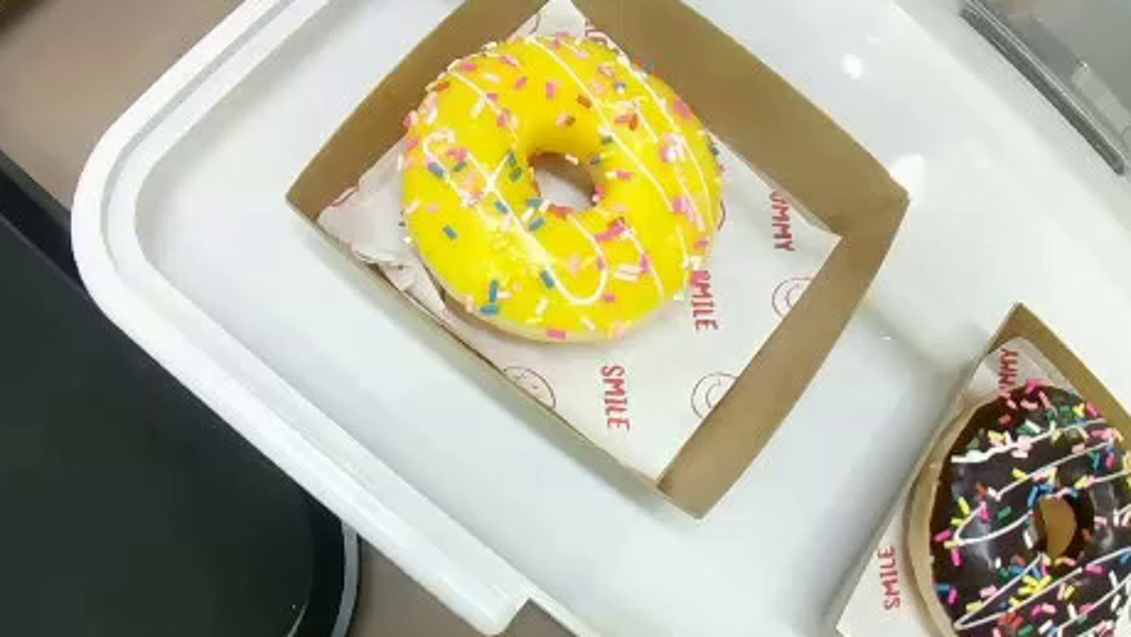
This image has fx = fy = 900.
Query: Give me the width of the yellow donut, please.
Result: 3.2 in
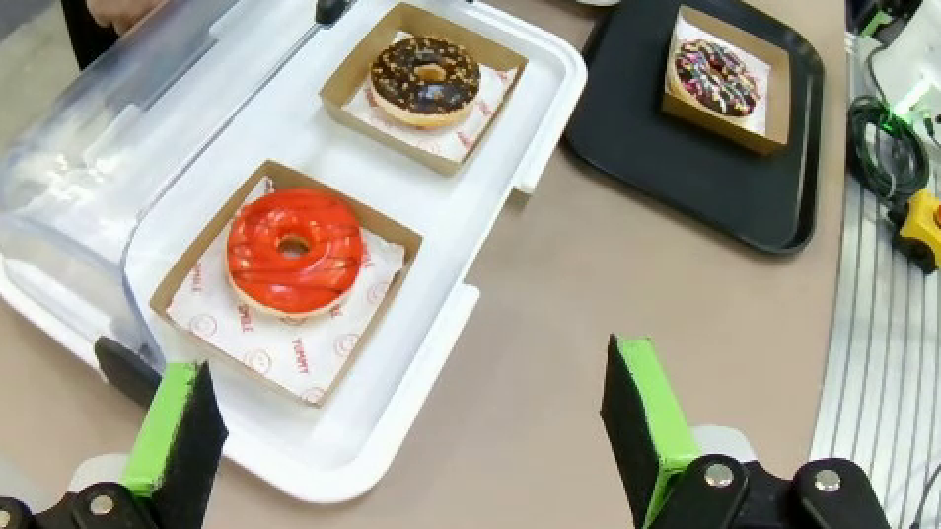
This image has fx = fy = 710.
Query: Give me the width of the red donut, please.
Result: 3.6 in
